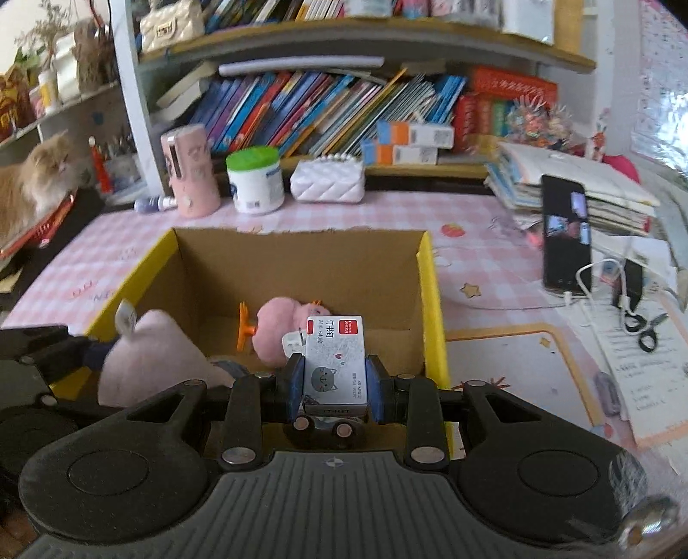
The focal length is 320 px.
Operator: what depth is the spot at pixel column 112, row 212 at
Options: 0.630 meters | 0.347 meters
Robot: 0.630 meters
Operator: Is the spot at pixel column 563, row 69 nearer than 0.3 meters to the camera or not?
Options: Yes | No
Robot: No
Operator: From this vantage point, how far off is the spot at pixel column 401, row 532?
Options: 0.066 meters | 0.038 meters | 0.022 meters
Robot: 0.038 meters
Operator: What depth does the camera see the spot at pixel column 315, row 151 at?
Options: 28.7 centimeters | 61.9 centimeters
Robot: 61.9 centimeters
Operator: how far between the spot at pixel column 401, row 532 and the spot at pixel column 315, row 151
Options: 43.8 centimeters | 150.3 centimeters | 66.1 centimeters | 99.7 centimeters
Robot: 66.1 centimeters
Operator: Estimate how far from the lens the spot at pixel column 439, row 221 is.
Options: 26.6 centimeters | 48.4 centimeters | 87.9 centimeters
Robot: 48.4 centimeters
